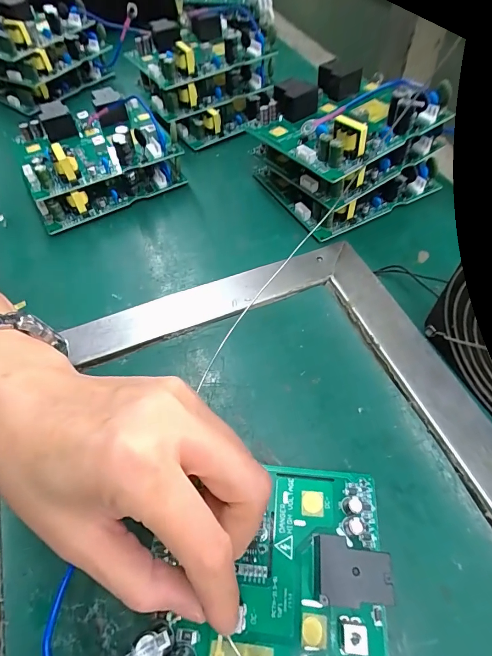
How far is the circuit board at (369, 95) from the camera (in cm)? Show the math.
Endpoints: (247, 124), (453, 173)
Actual size: about 16.8 cm
Size in the image = sqrt((453 - 247)^2 + (173 - 124)^2) = 212 px
Focal length: about 370 px
Distance from the camera = focal length * actual size / size in the image = 370 * 16.8 / 212 = 29.3 cm
